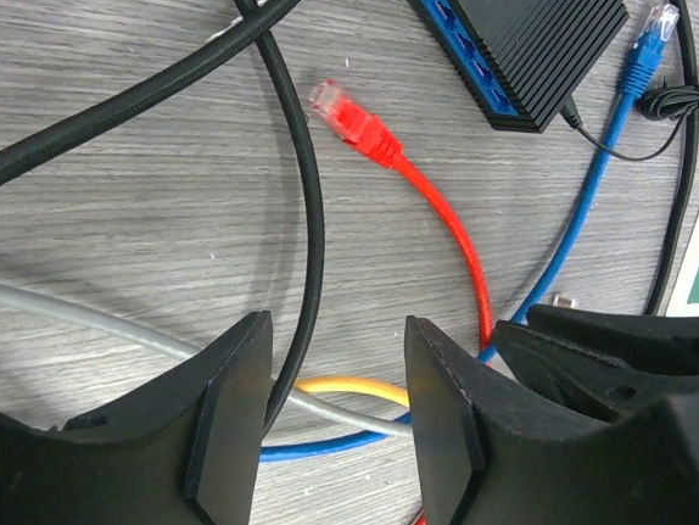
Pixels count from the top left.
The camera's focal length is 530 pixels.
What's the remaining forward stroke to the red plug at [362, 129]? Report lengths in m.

About 0.075 metres.

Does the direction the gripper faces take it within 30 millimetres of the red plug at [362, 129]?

yes

